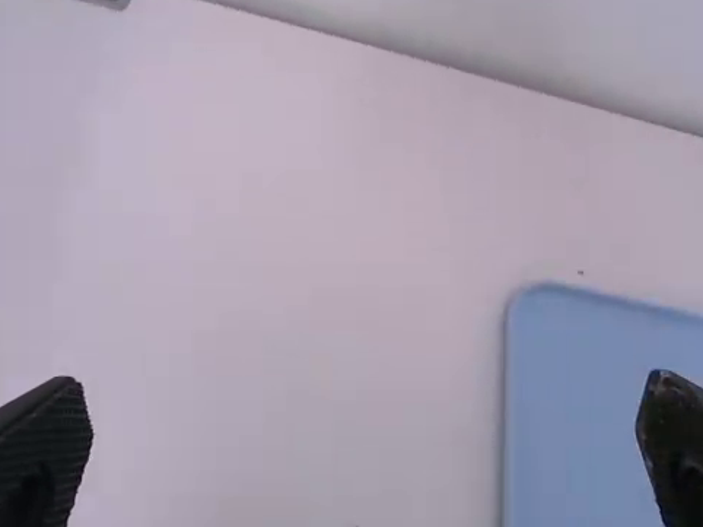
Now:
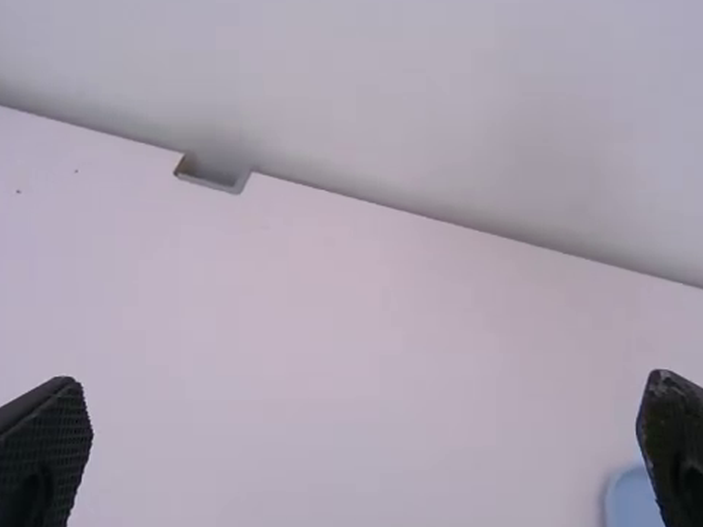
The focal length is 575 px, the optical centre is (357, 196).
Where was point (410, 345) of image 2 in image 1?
[321, 172]
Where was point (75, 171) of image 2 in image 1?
out of view
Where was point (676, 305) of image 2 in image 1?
[594, 129]
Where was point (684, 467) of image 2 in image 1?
on the gripper
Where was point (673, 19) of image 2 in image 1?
out of view
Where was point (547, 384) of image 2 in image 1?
[461, 208]
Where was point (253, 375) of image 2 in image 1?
[149, 208]
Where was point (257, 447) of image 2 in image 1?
[157, 279]
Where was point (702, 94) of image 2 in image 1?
out of view
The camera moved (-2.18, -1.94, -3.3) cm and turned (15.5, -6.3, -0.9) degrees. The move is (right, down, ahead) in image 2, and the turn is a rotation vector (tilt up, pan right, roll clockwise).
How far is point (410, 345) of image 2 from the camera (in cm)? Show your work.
In image 1: (321, 172)
Lens distortion: small
With the camera's turn undone = (321, 172) rotated by (-15.5, 6.3, 0.9) degrees = (384, 330)
Shift in x = 384 - 410 = -26 px
Pixels from centre = 384 - 357 = 27 px
Depth = (focal length × move right - pixels from centre × move ahead) / shift = (575 × (-2.18) - 27 × (-3.3)) / (-26) = (-1253.5 - (-89.1)) / (-26) = -1164.4 / (-26) = 44.8 cm
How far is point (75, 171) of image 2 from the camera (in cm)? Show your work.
In image 1: out of view, so can't triangulate
Depth ≈ 50.5 cm
